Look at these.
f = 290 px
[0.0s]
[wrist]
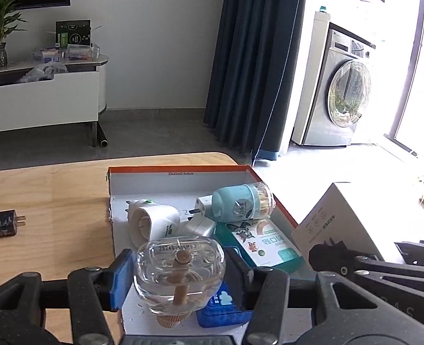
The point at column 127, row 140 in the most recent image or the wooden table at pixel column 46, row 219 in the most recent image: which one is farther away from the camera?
point at column 127, row 140 in the most recent image
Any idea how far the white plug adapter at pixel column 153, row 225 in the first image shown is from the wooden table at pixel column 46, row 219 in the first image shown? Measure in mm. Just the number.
165
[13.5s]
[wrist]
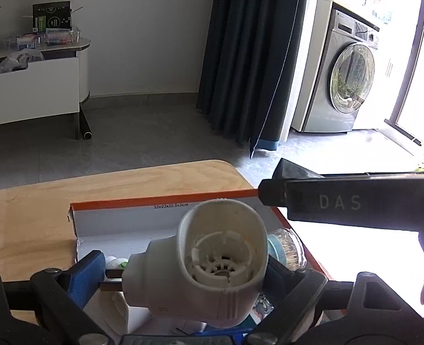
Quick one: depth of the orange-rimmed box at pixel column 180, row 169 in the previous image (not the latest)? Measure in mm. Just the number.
429
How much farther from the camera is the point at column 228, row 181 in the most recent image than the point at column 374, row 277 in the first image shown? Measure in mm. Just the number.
334
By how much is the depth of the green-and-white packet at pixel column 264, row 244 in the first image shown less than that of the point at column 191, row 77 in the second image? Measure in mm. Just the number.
1340
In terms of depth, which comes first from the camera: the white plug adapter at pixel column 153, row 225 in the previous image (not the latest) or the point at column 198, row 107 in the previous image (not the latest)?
white plug adapter at pixel column 153, row 225 in the previous image (not the latest)
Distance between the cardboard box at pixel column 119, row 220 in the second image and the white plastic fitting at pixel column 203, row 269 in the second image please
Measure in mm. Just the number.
199
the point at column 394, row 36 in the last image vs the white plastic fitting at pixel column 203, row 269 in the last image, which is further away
point at column 394, row 36 in the last image
